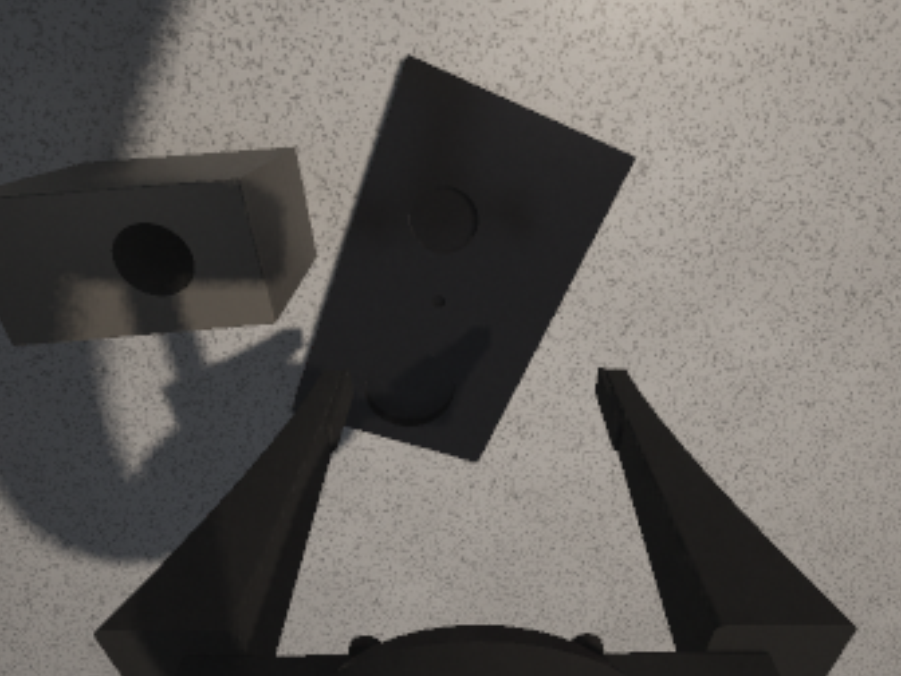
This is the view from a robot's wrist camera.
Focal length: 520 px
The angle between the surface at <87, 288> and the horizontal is 0°.
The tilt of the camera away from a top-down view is 28°.
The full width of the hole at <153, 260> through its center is 2.4 centimetres.
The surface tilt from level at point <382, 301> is 0°.
